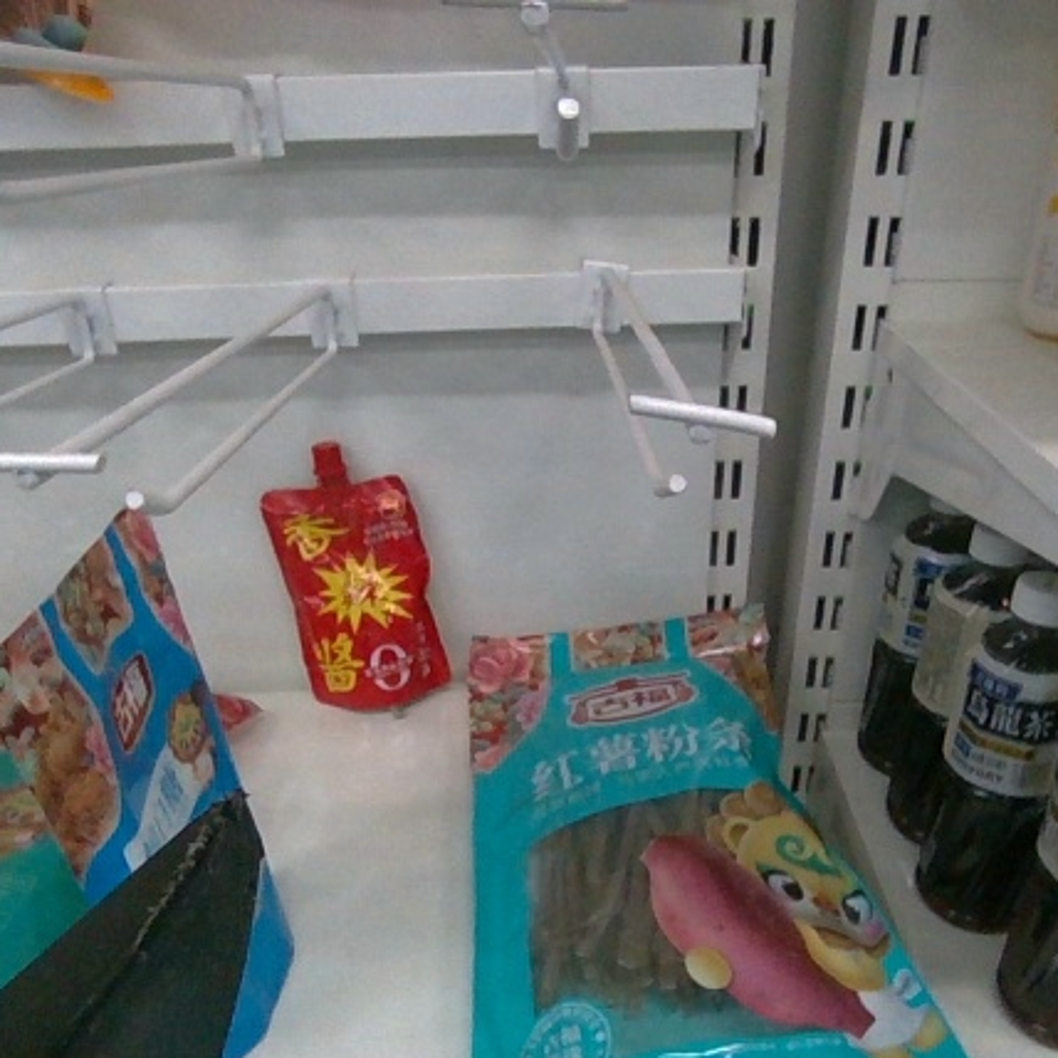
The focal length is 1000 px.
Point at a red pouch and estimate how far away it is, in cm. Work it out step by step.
Position in the image: (347, 542)
Edge pixels: (319, 446), (394, 707)
Apparent span = sqrt((394 - 319)^2 + (707 - 446)^2) = 272 px
Real span ≈ 17.9 cm
Depth = focal length * real span / apparent span = 1000 * 17.9 / 272 = 65.8 cm
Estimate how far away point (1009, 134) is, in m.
0.54
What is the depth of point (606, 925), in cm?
45.7
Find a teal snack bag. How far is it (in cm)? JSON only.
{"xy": [705, 1007], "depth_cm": 40.7}
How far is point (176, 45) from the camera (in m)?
0.49
